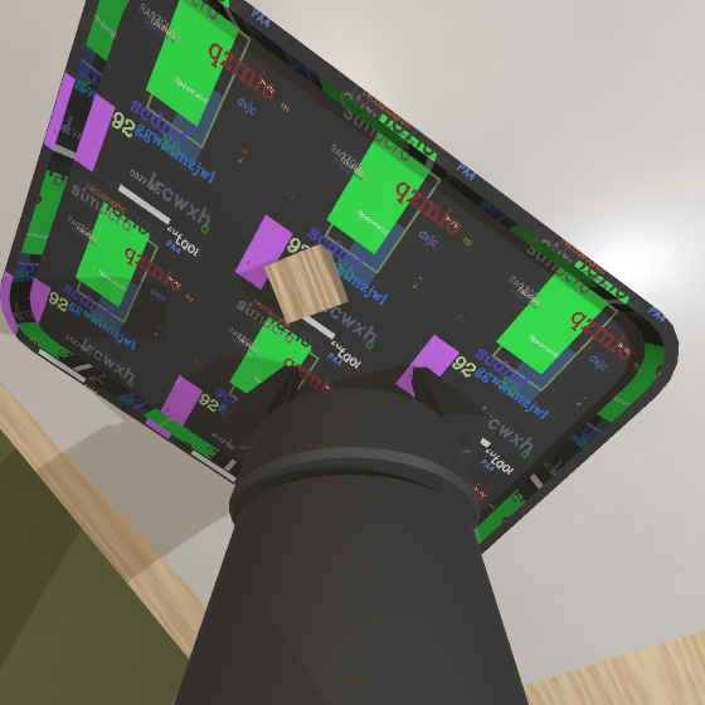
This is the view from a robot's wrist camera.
The vector from the tray @ (273, 171) to the cube @ (306, 283) has a length of 6 cm.
The vector from point (101, 369) to point (49, 47) has a length of 17 cm.
The vector from point (513, 49) to point (654, 62) has a length of 6 cm.
The vector from point (262, 122) to point (588, 233) has a length of 16 cm.
Relative to the camera, the tray @ (273, 171) sits at a depth of 14 cm.
Point (262, 122) appears at a camera distance of 13 cm.
Comparing how far the cube @ (306, 283) and point (101, 369) are from the camera, the nearer is the cube @ (306, 283).
From the lens, point (455, 83) is about 12 cm away.
